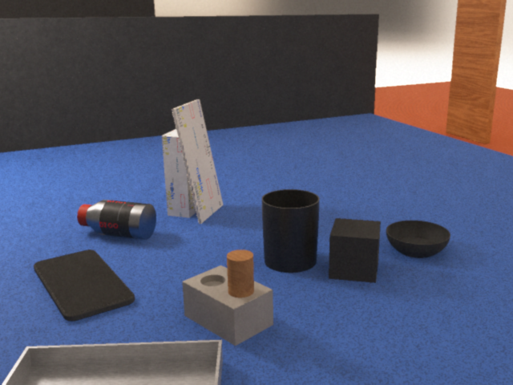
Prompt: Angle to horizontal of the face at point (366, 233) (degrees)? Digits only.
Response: 0

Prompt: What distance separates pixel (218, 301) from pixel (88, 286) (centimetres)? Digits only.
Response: 18

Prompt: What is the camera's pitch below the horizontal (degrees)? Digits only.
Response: 19

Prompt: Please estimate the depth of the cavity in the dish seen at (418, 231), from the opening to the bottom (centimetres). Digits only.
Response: 2

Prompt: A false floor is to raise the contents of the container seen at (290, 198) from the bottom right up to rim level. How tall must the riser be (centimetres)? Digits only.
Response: 8

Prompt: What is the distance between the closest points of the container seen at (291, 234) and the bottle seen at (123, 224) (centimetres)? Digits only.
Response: 17

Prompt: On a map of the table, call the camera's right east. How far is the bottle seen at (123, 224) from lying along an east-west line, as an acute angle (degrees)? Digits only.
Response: 18

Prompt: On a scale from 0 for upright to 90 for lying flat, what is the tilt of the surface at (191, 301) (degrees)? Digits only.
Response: 0

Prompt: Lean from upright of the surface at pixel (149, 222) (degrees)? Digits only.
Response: 0

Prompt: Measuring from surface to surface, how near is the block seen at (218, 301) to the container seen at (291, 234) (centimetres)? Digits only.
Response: 8

